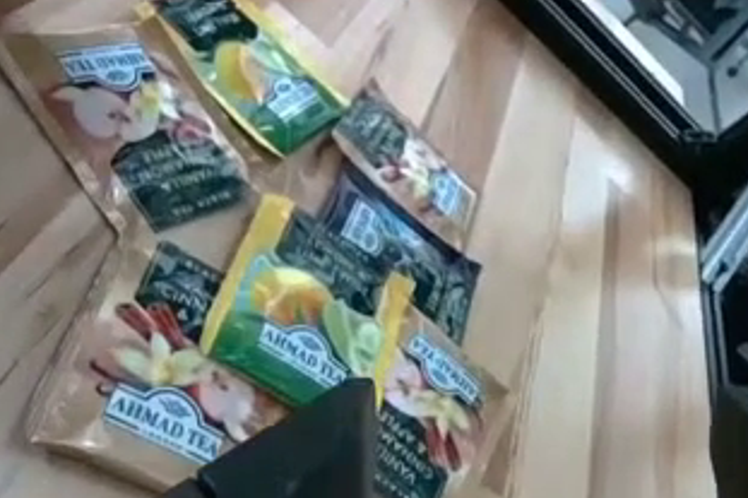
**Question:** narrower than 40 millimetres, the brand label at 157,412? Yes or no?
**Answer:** Yes

